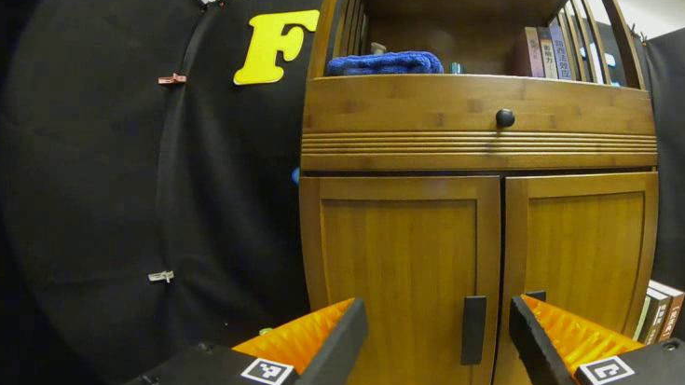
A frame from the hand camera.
**Pick the farther one: the surface at [638, 159] or the surface at [426, 38].**
The more distant is the surface at [426, 38].

**Camera distance of the surface at [285, 222]?**
Maybe 89.4 centimeters.

**Please report the distance between the lens and the surface at [234, 9].**
That's 89.2 centimeters.

**How far is the surface at [638, 159] located from the surface at [285, 222]?**
Around 87.7 centimeters, point to point.

**Please compare the surface at [230, 254] and the surface at [382, 97] and say which is nearer to the camera.**
The surface at [382, 97], I think.

**camera to the surface at [321, 243] distance pls**
It's roughly 41.1 centimeters from the lens.

**dist the surface at [382, 97] to the surface at [321, 243]?**
Just about 24.3 centimeters.

